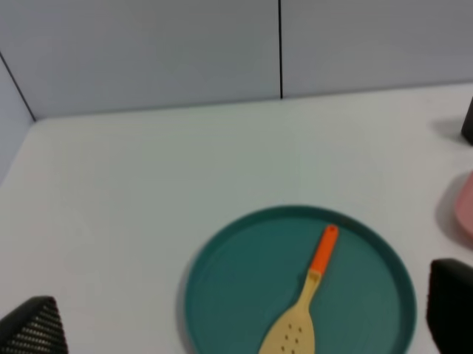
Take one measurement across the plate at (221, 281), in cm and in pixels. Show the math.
Real span ≈ 23.0 cm
Opposite edges: (187, 279), (410, 279)
Apparent span = 410 - 187 = 223 px
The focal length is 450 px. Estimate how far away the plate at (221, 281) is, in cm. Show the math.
Depth = focal length × real span / apparent span = 450 × 23.0 / 223 = 46.4 cm
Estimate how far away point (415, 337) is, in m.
0.431
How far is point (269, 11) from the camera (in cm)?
64.3
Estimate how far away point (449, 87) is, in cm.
76.9
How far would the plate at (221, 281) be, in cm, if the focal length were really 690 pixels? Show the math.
Depth = focal length × real span / apparent span = 690 × 23.0 / 223 = 71.2 cm
